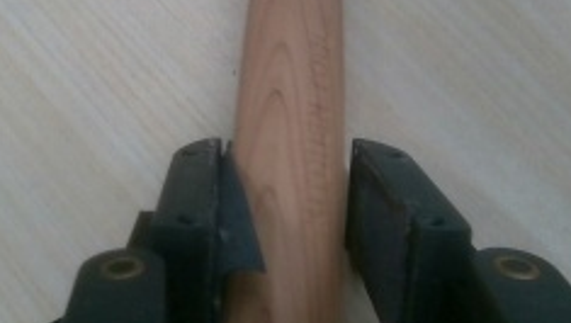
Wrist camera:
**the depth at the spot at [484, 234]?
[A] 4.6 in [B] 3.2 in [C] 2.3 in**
[A]

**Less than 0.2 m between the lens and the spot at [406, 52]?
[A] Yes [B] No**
[A]

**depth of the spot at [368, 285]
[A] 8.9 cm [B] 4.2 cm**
[A]

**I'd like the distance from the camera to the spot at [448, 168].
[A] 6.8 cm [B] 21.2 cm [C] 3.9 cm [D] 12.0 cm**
[D]

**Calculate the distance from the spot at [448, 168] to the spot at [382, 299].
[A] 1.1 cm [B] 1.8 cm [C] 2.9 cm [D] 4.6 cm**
[D]

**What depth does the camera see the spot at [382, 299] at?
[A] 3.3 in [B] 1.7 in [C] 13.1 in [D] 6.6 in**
[A]

